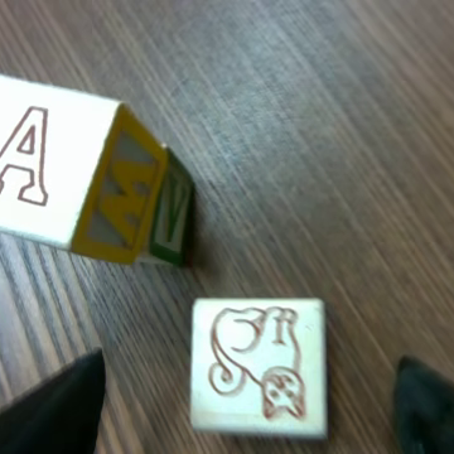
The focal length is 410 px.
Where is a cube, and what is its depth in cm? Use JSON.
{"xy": [64, 175], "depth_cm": 7.4}
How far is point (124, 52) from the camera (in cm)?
15.0
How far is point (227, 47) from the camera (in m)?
0.14
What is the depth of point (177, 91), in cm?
14.4
